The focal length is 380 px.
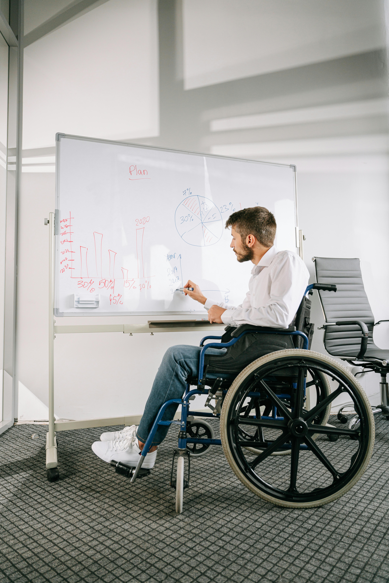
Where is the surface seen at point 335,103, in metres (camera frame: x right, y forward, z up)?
(1.09, 2.88, 1.44)

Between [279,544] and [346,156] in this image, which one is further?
[346,156]

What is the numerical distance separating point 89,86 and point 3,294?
141 centimetres

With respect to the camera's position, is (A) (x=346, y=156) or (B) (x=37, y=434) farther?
(A) (x=346, y=156)

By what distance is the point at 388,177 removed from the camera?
119 inches

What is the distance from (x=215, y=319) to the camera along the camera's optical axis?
1500 mm

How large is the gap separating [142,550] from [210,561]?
0.19 m

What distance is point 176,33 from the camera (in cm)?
255

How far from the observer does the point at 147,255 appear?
2002 mm

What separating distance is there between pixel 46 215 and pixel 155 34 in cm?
143

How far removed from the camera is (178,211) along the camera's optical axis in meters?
2.07

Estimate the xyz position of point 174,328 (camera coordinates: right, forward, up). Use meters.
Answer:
(-0.10, 1.93, -0.19)

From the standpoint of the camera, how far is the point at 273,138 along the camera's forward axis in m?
2.72

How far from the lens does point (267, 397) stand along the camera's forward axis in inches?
51.3

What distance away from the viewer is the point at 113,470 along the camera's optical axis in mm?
1597

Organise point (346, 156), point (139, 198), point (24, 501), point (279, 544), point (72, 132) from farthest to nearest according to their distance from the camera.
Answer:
point (346, 156) → point (72, 132) → point (139, 198) → point (24, 501) → point (279, 544)

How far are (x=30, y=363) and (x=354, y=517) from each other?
1887 mm

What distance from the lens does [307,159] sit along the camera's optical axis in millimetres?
2799

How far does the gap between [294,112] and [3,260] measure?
2.27 m

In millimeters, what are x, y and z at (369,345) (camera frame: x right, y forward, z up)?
(1166, 2494, -357)

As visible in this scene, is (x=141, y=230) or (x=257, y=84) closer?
(x=141, y=230)

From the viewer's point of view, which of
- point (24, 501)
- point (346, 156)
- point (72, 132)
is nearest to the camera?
point (24, 501)

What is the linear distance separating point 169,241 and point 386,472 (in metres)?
1.49
